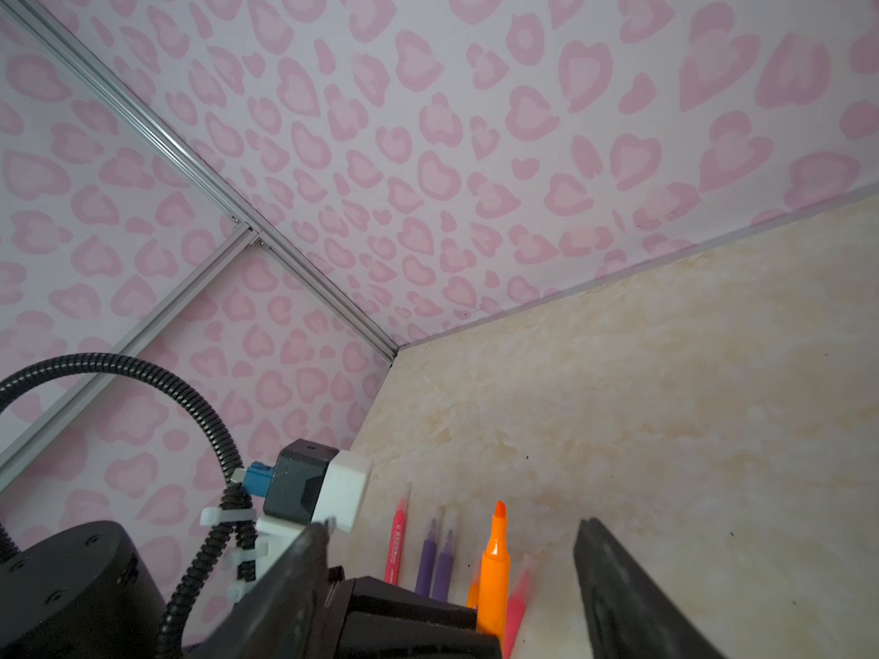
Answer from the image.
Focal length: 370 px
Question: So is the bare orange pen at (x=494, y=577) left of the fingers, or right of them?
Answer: right

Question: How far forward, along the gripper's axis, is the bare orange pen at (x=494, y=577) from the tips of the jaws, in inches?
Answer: 2.2

